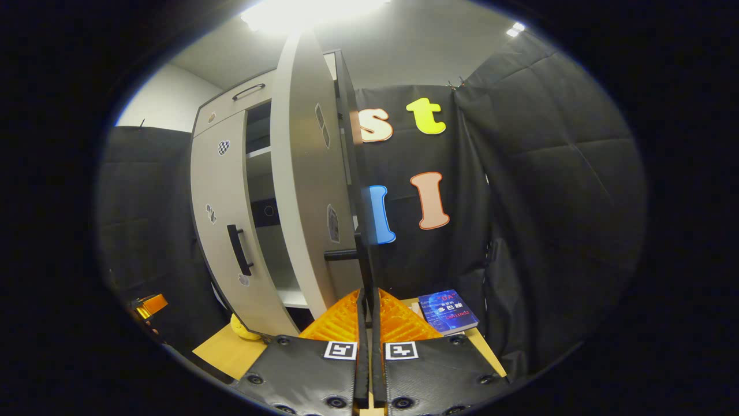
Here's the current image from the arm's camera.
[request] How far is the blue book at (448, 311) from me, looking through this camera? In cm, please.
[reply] about 57.8cm
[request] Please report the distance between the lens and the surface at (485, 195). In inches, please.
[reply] about 34.3in
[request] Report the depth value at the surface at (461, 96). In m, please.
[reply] about 0.795m
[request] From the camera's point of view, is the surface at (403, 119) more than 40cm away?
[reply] yes
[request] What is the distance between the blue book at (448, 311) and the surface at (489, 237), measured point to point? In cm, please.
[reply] about 57.7cm
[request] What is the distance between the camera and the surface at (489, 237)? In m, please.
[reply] about 0.904m
